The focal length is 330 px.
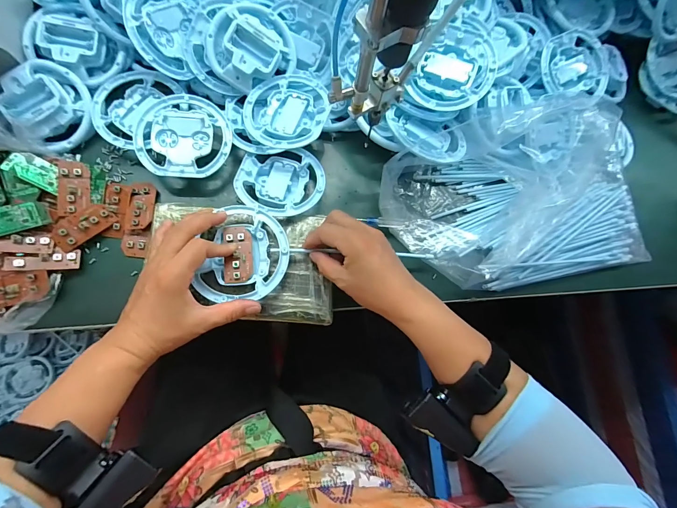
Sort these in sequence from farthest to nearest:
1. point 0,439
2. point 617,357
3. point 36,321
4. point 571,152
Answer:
point 617,357 > point 571,152 > point 36,321 > point 0,439

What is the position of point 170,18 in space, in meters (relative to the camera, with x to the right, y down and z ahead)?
(-0.197, -0.277, 0.386)

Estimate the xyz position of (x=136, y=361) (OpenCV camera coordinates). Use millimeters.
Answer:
(-173, 92, 281)

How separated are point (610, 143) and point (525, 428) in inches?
15.95

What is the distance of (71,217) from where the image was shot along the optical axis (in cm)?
35.6

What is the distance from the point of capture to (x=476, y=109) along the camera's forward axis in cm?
41.3

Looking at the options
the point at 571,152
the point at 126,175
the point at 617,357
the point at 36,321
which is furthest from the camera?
the point at 617,357

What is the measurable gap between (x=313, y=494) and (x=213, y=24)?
0.49 meters

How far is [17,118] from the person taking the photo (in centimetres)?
35.9

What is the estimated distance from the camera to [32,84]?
364mm

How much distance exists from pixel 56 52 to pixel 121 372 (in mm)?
374

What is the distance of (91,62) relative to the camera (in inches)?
15.36

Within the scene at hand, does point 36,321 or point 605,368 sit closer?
point 36,321

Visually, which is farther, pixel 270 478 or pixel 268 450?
pixel 268 450

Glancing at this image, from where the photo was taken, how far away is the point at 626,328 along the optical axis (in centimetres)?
86.5

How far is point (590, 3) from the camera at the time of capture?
45.8 cm

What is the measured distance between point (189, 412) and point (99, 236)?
9.35 inches

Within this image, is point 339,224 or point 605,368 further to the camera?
point 605,368

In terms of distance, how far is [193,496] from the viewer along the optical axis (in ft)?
1.05

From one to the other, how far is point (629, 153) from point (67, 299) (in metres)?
0.75

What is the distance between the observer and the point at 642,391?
0.85 metres

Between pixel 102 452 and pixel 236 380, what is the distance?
0.606 feet

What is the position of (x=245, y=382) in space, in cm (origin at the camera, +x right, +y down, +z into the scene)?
(-12.3, 17.0, 43.5)
